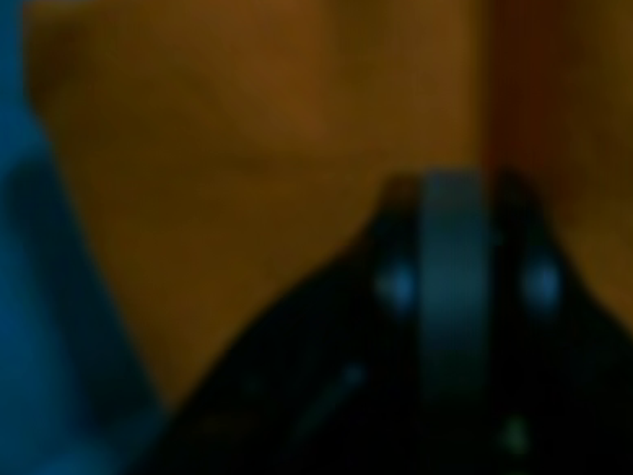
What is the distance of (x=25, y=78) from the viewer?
0.16 metres

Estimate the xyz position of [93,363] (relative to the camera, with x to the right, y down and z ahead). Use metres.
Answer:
(-0.039, 0.023, 0.164)

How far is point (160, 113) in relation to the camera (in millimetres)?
150

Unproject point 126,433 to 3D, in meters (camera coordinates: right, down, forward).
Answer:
(-0.033, 0.035, 0.162)

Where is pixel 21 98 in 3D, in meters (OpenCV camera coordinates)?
(-0.050, -0.024, 0.167)

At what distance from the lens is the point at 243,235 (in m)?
0.15

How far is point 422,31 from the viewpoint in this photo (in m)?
0.14

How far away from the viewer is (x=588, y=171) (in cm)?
12.9

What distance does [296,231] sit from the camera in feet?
0.48

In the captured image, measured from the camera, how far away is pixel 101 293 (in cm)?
16.3

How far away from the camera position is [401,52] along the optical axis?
0.14 metres

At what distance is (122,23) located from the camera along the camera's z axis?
0.15 metres
